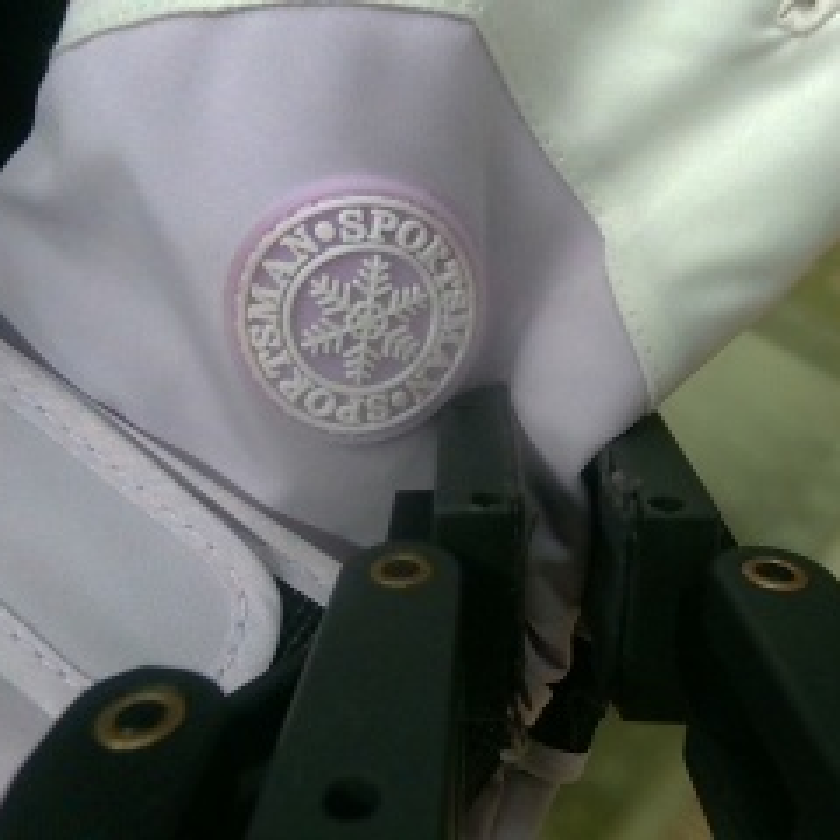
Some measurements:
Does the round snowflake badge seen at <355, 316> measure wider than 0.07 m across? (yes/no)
No
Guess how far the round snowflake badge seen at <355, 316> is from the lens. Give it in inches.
From the viewpoint of this photo, the round snowflake badge seen at <355, 316> is 3.4 in away.
